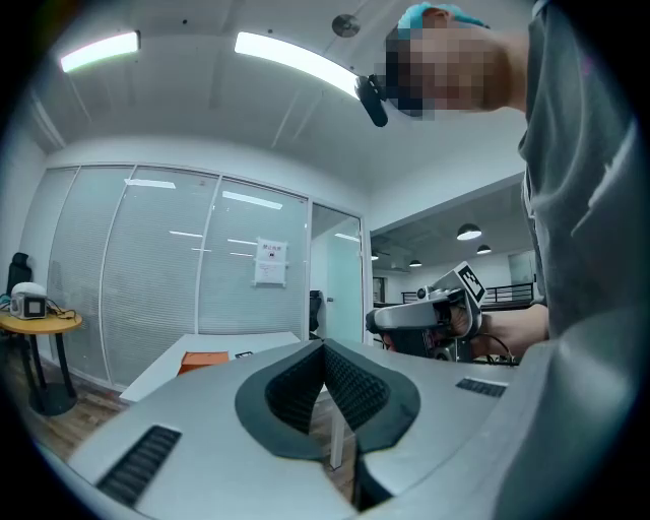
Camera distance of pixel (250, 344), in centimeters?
103.5
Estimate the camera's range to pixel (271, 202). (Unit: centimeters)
166.3
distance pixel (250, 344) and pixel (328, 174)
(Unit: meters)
2.344
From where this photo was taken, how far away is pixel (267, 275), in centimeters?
151.5
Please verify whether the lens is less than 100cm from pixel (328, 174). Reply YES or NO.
NO
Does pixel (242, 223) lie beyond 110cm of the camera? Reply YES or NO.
YES
